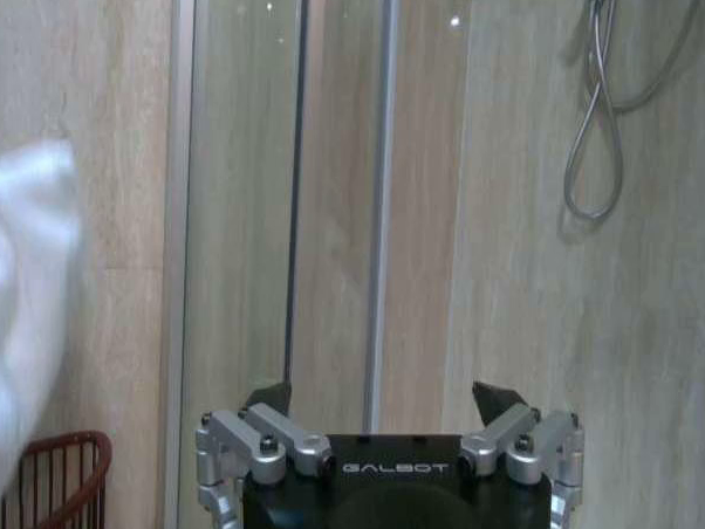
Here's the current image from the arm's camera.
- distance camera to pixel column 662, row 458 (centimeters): 79.0
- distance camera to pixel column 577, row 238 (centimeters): 93.2
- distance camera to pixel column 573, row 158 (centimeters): 95.1
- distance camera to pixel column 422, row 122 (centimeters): 109.4
